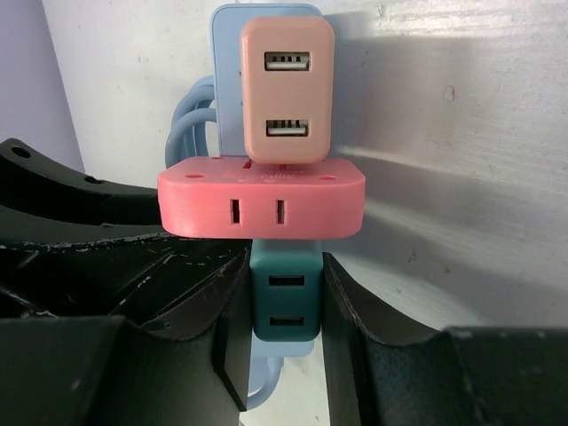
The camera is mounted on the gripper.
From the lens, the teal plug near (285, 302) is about 11.0 cm away.
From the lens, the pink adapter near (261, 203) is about 10.0 cm away.
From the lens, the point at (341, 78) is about 14.8 cm away.
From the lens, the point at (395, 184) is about 14.2 cm away.
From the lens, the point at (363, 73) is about 13.9 cm away.
